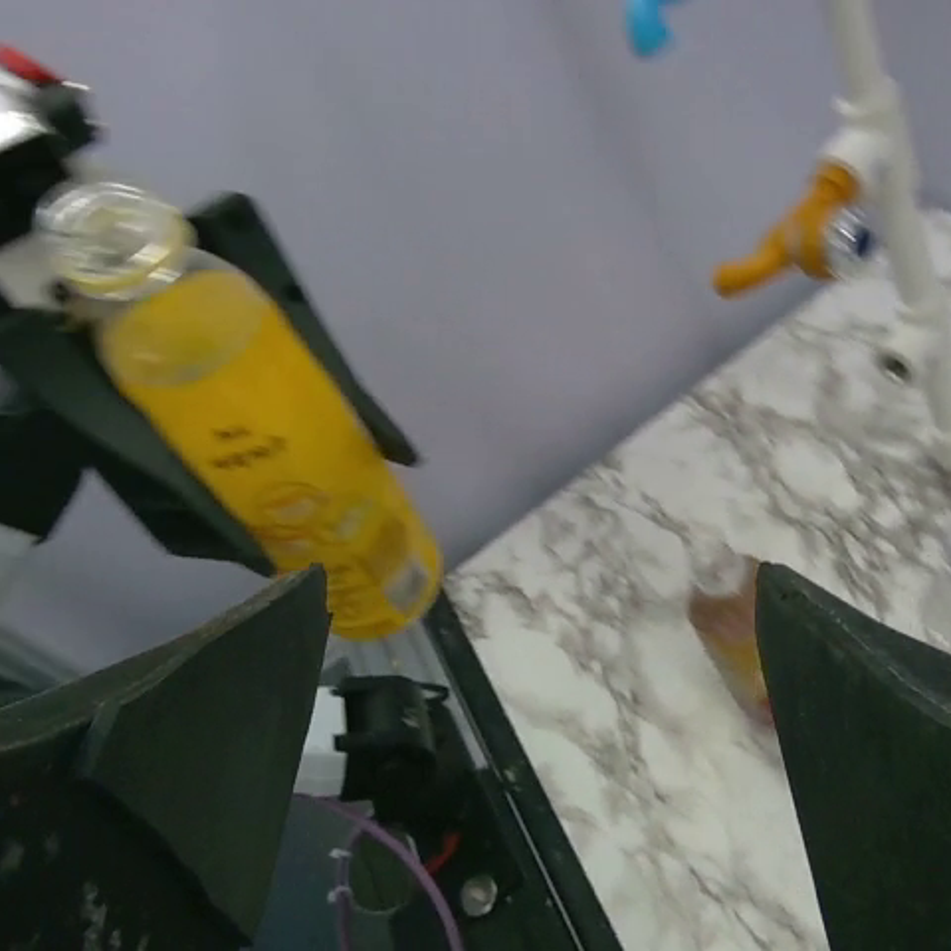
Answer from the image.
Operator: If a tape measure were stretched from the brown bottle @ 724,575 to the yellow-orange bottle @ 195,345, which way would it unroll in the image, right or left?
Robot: left
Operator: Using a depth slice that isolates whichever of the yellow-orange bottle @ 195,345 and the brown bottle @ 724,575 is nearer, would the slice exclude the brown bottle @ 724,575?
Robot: yes
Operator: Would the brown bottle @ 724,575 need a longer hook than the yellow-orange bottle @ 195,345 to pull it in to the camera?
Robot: yes
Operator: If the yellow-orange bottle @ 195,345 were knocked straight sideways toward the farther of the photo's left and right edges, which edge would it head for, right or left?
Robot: right
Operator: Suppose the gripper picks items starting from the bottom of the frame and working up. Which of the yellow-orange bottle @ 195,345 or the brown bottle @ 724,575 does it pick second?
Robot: the yellow-orange bottle
